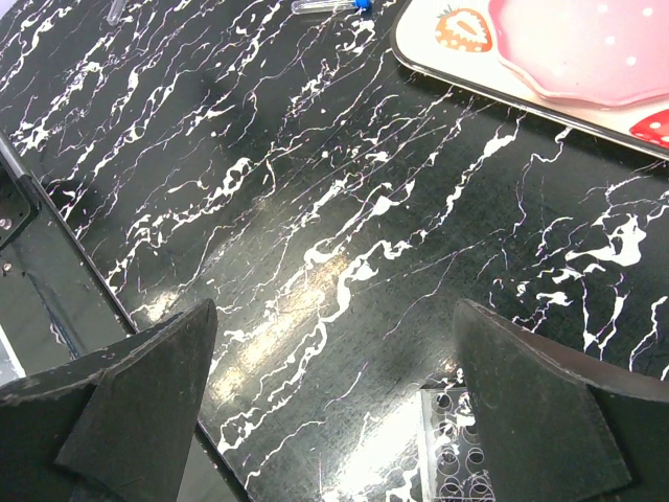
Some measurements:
Prompt: In 3D, how far are the fingertips from the strawberry-print tray seen at (583, 63)? Roughly is fine. Say it as you would aloud.
Response: Thirteen inches.

